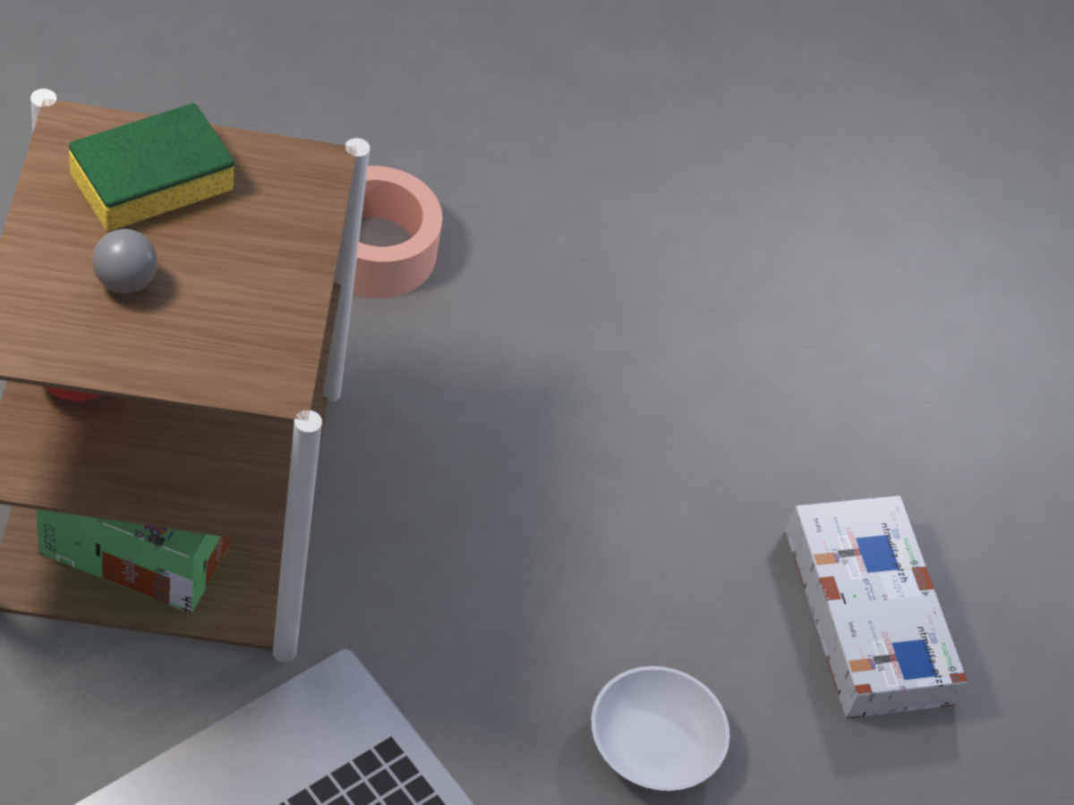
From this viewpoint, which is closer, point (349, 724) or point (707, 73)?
point (349, 724)

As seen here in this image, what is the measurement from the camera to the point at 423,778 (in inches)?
64.30

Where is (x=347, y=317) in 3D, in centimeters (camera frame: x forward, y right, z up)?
(176.3, -14.8, 6.6)

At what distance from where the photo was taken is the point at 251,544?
174.3cm

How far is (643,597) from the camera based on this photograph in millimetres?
1771

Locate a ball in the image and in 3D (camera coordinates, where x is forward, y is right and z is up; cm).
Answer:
[124, 261], at (147.5, -27.0, 9.2)

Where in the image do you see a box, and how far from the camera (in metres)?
[874,606], 1.752 metres

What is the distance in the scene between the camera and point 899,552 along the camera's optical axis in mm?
1787

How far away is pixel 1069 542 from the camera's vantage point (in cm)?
186.3

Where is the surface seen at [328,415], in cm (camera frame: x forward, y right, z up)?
(183.4, -16.9, -1.1)

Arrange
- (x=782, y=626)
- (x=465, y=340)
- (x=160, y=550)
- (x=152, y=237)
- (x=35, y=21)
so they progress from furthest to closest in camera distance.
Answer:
1. (x=35, y=21)
2. (x=465, y=340)
3. (x=782, y=626)
4. (x=160, y=550)
5. (x=152, y=237)

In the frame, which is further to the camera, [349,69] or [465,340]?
[349,69]

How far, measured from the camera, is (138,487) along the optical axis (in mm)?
1587

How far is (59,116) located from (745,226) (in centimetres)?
68.2

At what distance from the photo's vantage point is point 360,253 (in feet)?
6.169

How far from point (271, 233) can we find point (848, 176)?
712 mm

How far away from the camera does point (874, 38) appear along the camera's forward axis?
2.205m

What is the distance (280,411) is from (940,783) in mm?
601

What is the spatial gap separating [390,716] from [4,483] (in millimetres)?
329
